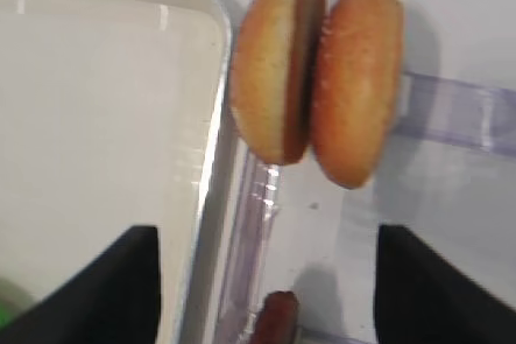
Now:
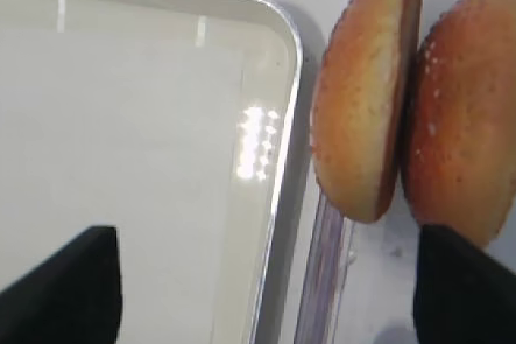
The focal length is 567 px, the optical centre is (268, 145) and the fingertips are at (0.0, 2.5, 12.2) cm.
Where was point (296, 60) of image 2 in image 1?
[226, 38]
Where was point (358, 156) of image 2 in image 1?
[264, 102]
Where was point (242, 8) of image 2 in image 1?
out of view
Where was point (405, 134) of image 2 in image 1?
[309, 93]
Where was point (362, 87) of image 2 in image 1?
[266, 47]
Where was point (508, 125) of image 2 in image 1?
[378, 78]
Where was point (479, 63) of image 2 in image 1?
[356, 32]
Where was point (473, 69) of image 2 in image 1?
[352, 36]
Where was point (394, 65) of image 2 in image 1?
[290, 31]
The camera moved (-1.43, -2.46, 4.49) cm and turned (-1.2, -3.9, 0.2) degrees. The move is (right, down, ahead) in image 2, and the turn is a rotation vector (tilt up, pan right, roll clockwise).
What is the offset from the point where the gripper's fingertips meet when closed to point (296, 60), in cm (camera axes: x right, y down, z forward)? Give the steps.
Same point in image 1: (226, 38)
Lens distortion: small
With the camera's turn undone = (226, 38) rotated by (1.2, 3.9, -0.2) degrees = (264, 26)
Shift in y = 26 - 60 = -34 px
Pixels from centre = 26 - 145 = -119 px
Depth = (focal length * move down - pixels from centre * move ahead) / shift = (567 * (-2.46) - (-119) * 4.49) / (-34) = (-1394.82 - (-534.31)) / (-34) = -860.51 / (-34) = 25.3 cm
Right of the camera = (x - centre x) * depth / focal length = (296 - 268) * 25.3 / 567 = 1.2 cm
Down from the camera = (y - centre y) * depth / focal length = (60 - 145) * 25.3 / 567 = -3.8 cm
From the fingertips = (right, down, depth) - fingertips = (1.2, -3.8, 25.3) - (0.0, 2.5, 12.2) = (1.2, -6.3, 13.1) cm
Would the fingertips close on that exact spot? no
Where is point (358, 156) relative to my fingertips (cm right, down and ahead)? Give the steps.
Same point in image 1: (264, 102)
Lens distortion: small
With the camera's turn undone = (264, 102) rotated by (1.2, 3.9, -0.2) degrees = (302, 90)
Shift in y = 90 - 156 = -66 px
Pixels from centre = 90 - 145 = -55 px
Depth = (focal length * move down - pixels from centre * move ahead) / shift = (567 * (-2.46) - (-55) * 4.49) / (-66) = (-1394.82 - (-246.95)) / (-66) = -1147.87 / (-66) = 17.4 cm
Right of the camera = (x - centre x) * depth / focal length = (358 - 268) * 17.4 / 567 = 2.8 cm
Down from the camera = (y - centre y) * depth / focal length = (156 - 145) * 17.4 / 567 = 0.3 cm
From the fingertips = (right, down, depth) - fingertips = (2.8, 0.3, 17.4) - (0.0, 2.5, 12.2) = (2.8, -2.2, 5.2) cm
Would the fingertips close on that exact spot? no
